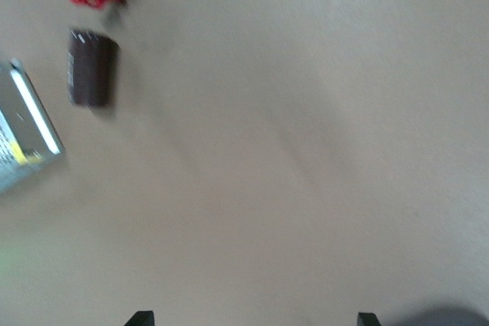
* **the dark cylindrical capacitor seen at x=91, y=67 size along longest axis:** 6.2 centimetres
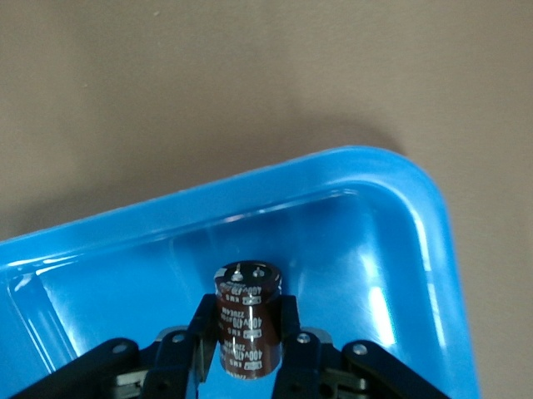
* **the dark brown capacitor seen at x=247, y=320 size along longest axis:** 5.0 centimetres
